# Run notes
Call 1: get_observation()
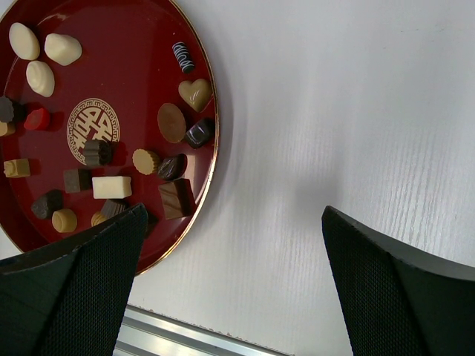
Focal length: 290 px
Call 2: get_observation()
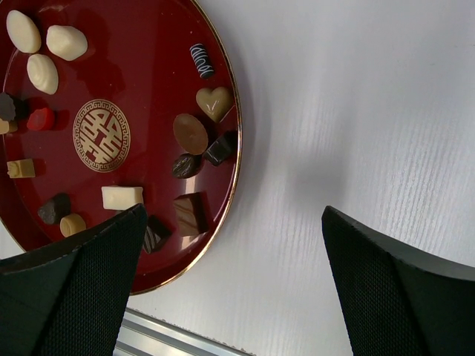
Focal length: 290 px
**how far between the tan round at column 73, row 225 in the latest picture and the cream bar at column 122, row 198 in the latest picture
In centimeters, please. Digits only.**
7.6

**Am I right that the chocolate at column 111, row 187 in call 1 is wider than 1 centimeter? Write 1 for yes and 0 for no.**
1

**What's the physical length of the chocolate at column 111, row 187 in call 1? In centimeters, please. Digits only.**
3.8

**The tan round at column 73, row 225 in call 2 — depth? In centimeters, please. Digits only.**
29.1

